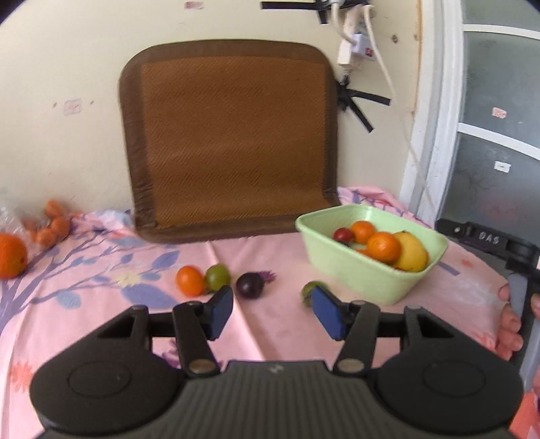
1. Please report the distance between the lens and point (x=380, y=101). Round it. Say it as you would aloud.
Fifty centimetres
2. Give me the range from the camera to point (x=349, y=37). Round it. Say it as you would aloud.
Thirty-three centimetres
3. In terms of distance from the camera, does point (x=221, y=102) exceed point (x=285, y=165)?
No
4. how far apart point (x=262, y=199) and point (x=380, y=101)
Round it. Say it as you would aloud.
Thirty-seven centimetres
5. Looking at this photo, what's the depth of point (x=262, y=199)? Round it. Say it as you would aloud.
Forty-six centimetres
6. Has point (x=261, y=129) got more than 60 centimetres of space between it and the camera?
No
